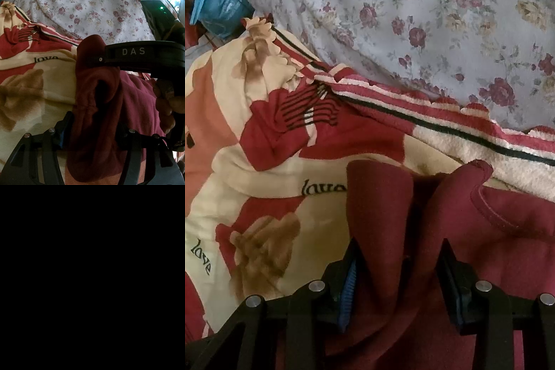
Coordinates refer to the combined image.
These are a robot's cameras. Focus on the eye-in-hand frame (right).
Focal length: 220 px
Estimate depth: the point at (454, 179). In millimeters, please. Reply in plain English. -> The point at (454, 179) sits 135mm from the camera.
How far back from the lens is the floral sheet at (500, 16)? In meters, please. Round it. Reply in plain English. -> The distance between the lens and the floral sheet at (500, 16) is 0.11m.
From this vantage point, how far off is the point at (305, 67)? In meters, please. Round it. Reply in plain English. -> Seen from the camera, the point at (305, 67) lies at a depth of 0.26m.
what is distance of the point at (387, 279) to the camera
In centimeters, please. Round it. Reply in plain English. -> The point at (387, 279) is at a depth of 10cm.
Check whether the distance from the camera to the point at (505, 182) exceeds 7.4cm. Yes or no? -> yes
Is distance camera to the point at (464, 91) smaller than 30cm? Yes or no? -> yes
